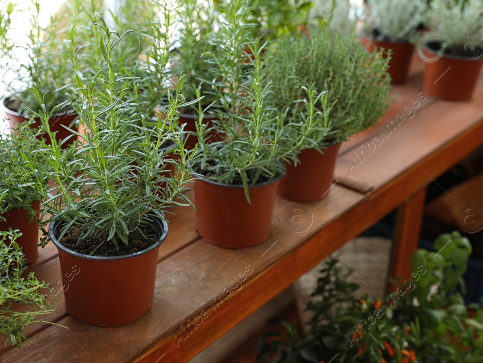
Give your best guess for how wide the terracotta-colored plant pot seen at (108,282) is. (Unit: millimeters) Answer: 107 mm
Which is greater in size, the pot rim seen at (103,257) or the potted rosemary plant seen at (113,195)? Answer: The potted rosemary plant
What's the actual width across the potted rosemary plant seen at (113,195) in millimeters? Answer: 159 mm
Measure how far the blue plastic crate seen at (476,267) and the terracotta-colored plant pot seen at (108,282) are from each other. (Unit: millimeters) Answer: 1267 mm
Give the 3D distance separating the wooden table leg seen at (407,237) and the pot rim seen at (103,257). (Unit: millimeters) Answer: 848 mm
